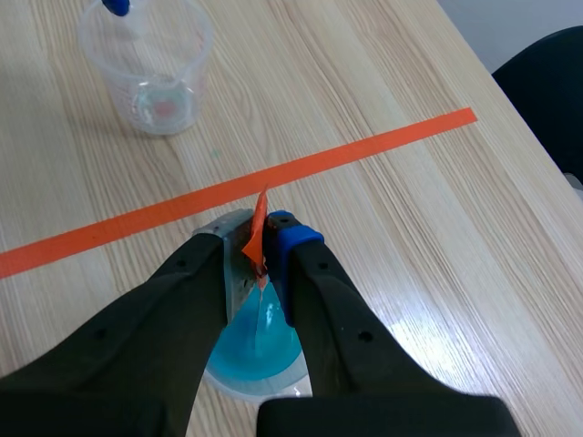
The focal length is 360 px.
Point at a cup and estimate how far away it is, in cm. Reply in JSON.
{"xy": [148, 54], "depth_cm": 36.0}
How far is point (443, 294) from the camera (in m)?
0.336
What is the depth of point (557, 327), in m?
0.351
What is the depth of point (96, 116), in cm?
32.5
